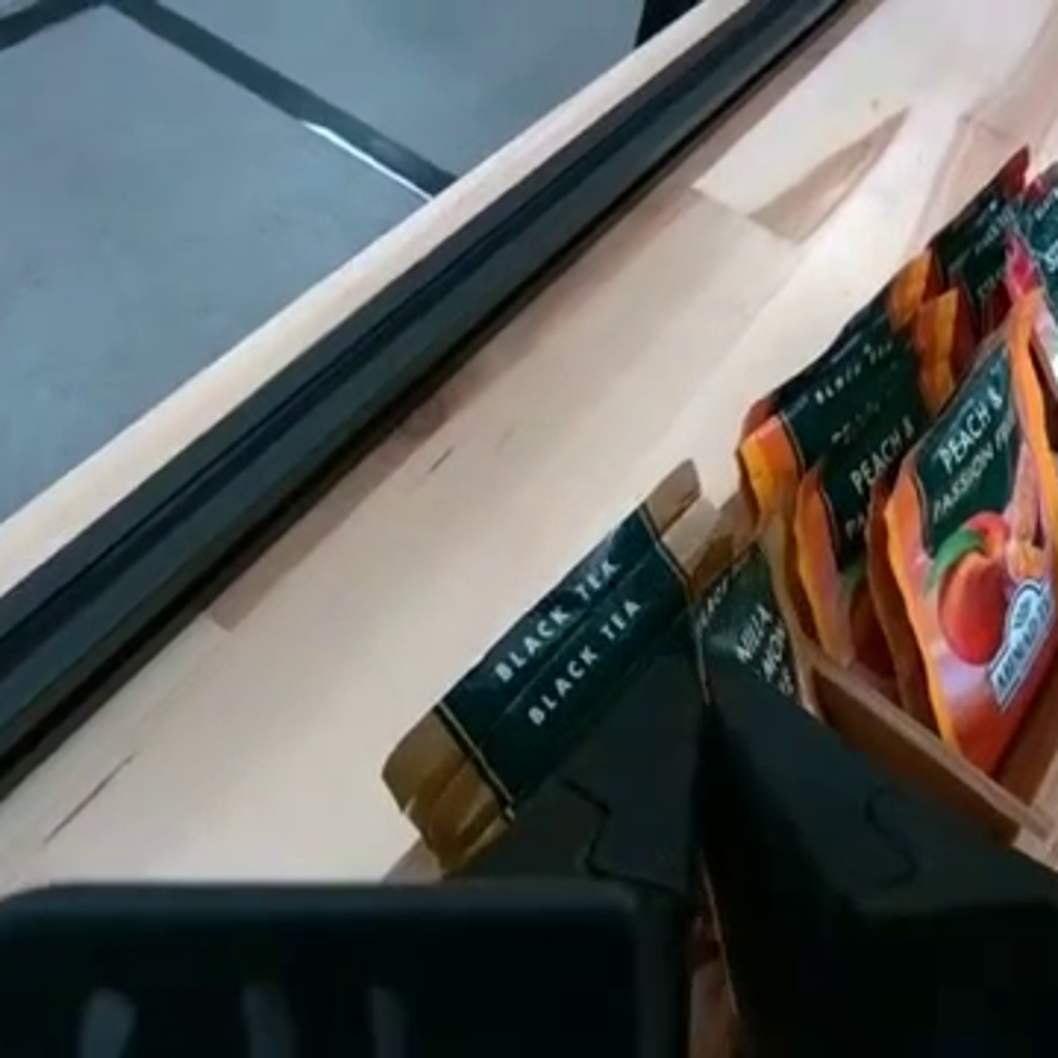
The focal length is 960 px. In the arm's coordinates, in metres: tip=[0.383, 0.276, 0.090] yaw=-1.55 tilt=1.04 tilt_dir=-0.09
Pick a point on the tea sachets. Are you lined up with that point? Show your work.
Tea sachets: at (977, 574)
Where the gripper would land, going straight down: (585, 934)
Offset right in the picture ~ 0.062 m
Offset up in the picture ~ 0.050 m
Picture right, in the arm's axes = (cos(yaw), sin(yaw)) = (cos(-1.55), sin(-1.55)) = (0.021, -1.000)
Picture up, in the arm's axes = (-sin(yaw), cos(yaw)) = (1.000, 0.021)
Move = offset right * picture right + offset up * picture up = 0.062 * (0.021, -1.000) + 0.050 * (1.000, 0.021) = (0.051, -0.061) m
Target = tip + move = (0.383, 0.276) + (0.051, -0.061) = (0.434, 0.215) m
Length of the move = sqrt(0.051**2 + (-0.061)**2) = 0.080 m
Lined up (within 0.02 m)? 0.080 >= 0.02, so no
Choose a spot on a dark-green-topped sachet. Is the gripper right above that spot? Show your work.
Dark-green-topped sachet: at (586, 653)
Where the gripper would land, going straight down: (585, 934)
Offset right in the picture ~ -0.011 m
Offset up in the picture ~ 0.017 m
Picture right, in the arm's axes = (cos(yaw), sin(yaw)) = (cos(-1.55), sin(-1.55)) = (0.021, -1.000)
Picture up, in the arm's axes = (-sin(yaw), cos(yaw)) = (1.000, 0.021)
Move = offset right * picture right + offset up * picture up = -0.011 * (0.021, -1.000) + 0.017 * (1.000, 0.021) = (0.017, 0.011) m
Target = tip + move = (0.383, 0.276) + (0.017, 0.011) = (0.400, 0.287) m
Length of the move = sqrt(0.017**2 + 0.011**2) = 0.02025 m
Lined up (within 0.02 m)? 0.02025 >= 0.02, so no
